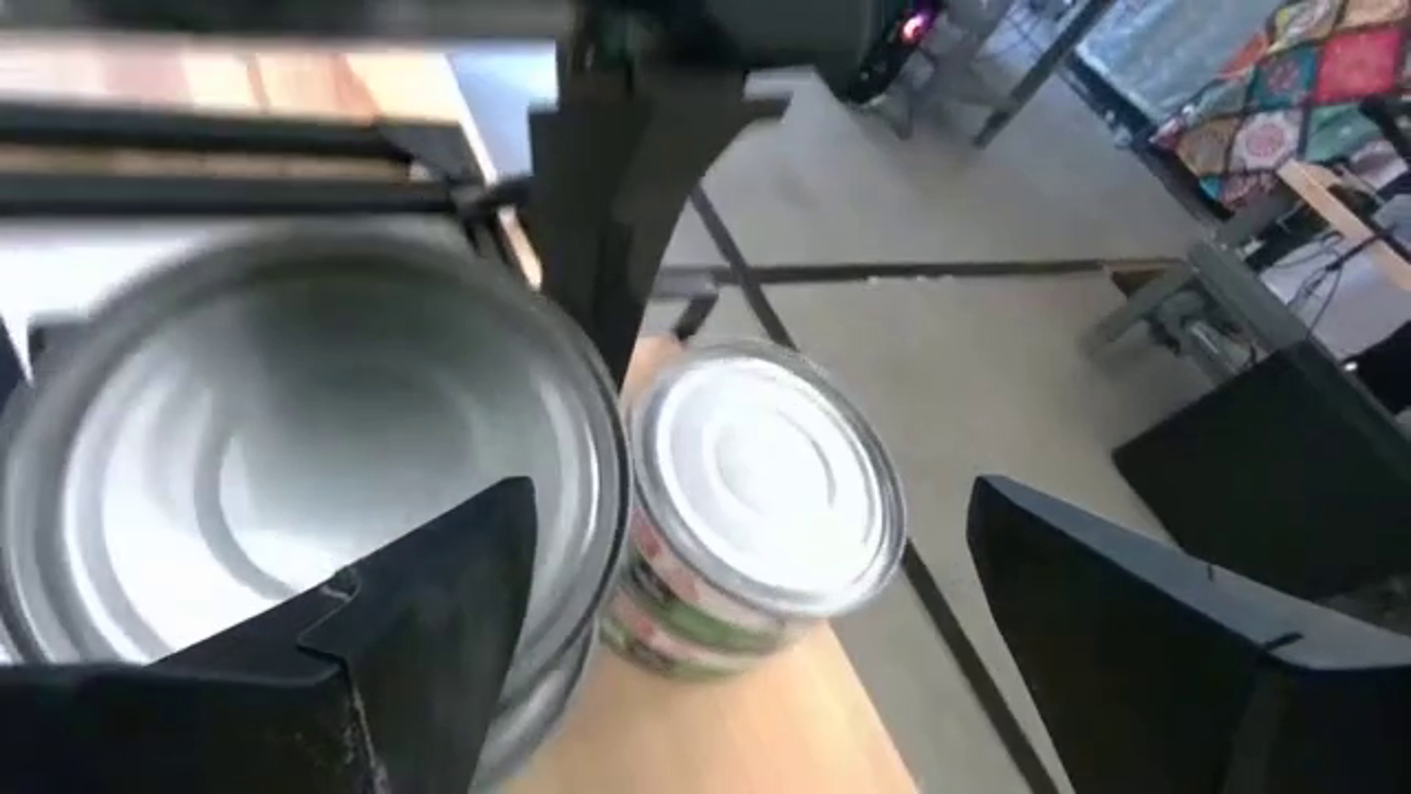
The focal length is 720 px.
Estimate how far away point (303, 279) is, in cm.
11.5
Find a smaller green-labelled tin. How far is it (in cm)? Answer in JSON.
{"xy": [763, 519], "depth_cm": 19.0}
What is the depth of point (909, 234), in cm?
251.7
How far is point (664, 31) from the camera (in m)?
0.121
